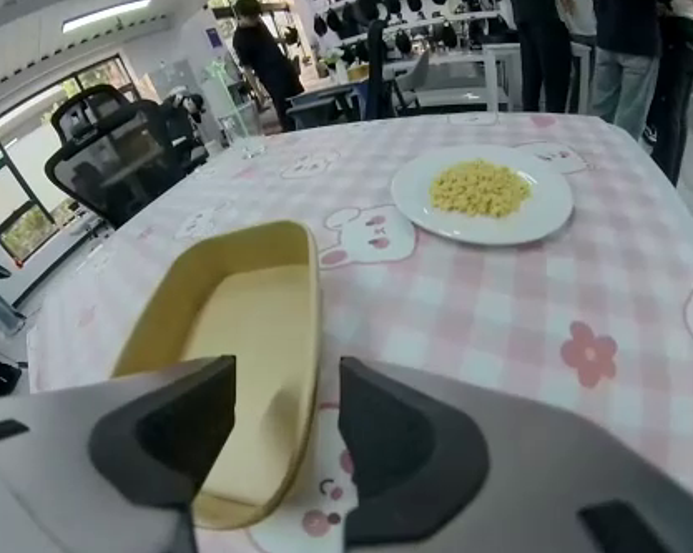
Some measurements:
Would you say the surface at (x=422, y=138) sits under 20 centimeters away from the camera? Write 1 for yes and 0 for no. 0
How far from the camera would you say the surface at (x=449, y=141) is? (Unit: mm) roughly 310 millimeters
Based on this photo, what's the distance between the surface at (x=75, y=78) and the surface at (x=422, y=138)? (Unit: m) roughly 5.633 meters
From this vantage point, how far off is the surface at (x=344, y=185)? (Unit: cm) roughly 29.3 centimeters
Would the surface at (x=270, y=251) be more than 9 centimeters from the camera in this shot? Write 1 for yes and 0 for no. 1
